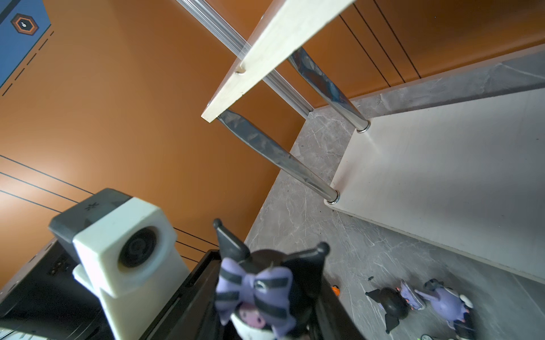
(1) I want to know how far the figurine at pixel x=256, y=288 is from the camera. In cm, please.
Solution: 6.5
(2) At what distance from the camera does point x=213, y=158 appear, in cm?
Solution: 68.1
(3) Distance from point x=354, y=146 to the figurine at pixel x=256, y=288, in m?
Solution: 0.398
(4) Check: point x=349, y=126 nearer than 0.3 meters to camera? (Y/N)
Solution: N
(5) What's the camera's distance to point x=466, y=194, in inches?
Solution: 8.8
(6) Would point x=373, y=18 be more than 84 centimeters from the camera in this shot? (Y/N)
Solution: N
